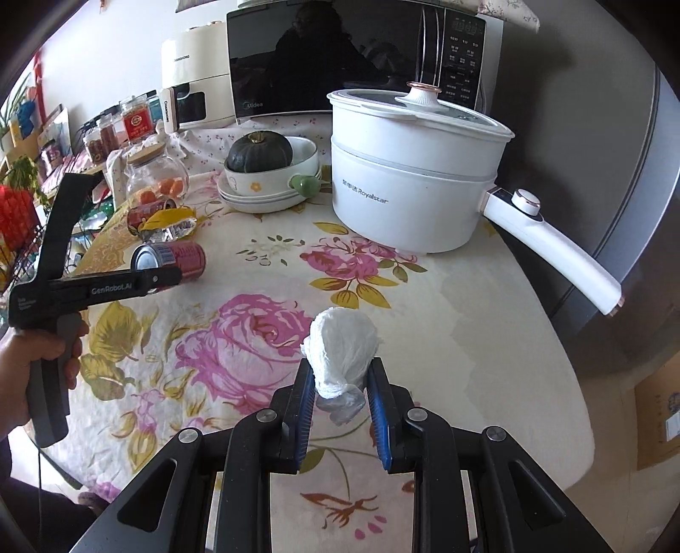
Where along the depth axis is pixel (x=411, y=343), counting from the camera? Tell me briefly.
Around 24.0 cm.
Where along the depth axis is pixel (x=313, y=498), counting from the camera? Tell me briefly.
Around 15.1 cm.
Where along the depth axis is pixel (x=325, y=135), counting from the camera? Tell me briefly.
Around 43.6 cm.
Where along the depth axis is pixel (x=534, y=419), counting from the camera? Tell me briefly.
Around 18.1 cm.
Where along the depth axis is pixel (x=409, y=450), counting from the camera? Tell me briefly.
Around 6.6 cm.
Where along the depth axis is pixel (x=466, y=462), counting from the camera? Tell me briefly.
Around 6.1 cm.
